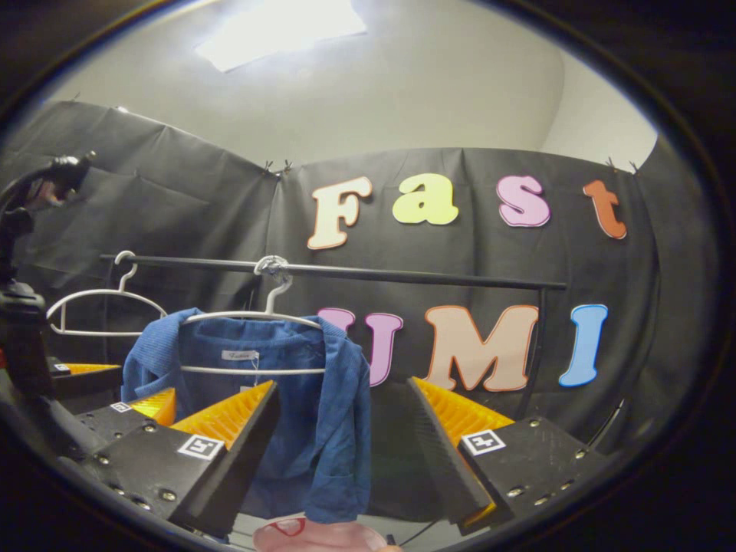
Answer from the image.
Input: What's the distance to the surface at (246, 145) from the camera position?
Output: 118.1 centimeters
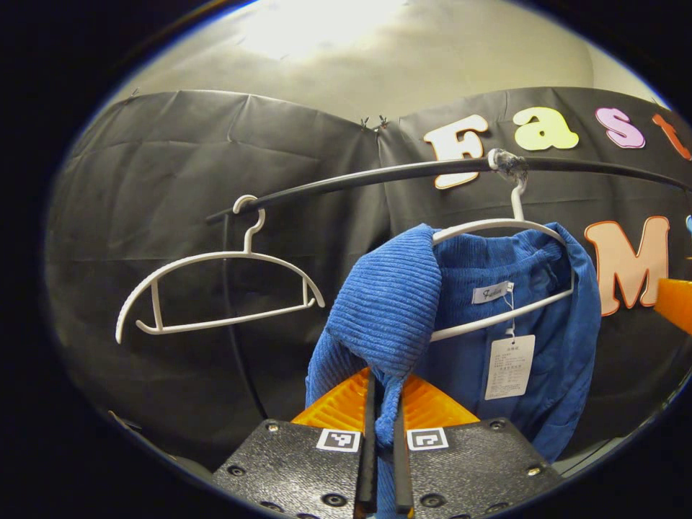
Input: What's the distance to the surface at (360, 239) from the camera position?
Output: 85.1 centimeters
